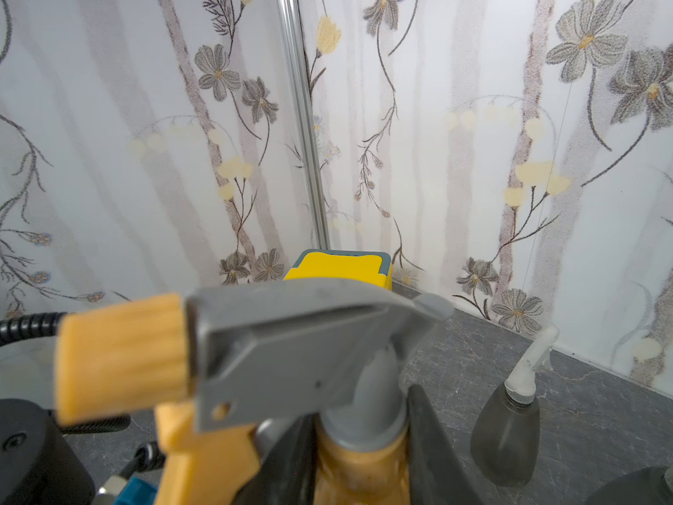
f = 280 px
Distance from the fingertips to the whitish nozzle located at (520, 383): 32 cm.
